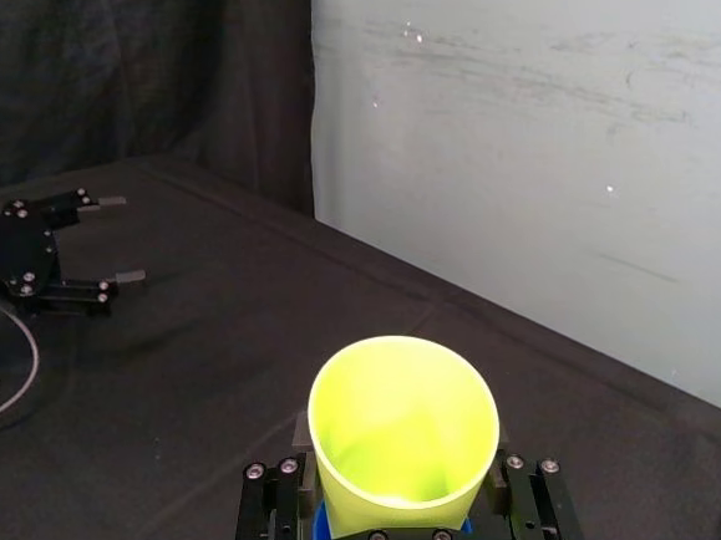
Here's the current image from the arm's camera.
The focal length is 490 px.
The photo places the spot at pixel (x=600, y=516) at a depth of 282 millimetres.
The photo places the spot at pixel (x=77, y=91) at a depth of 685 millimetres.
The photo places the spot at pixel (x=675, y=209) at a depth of 556 millimetres.
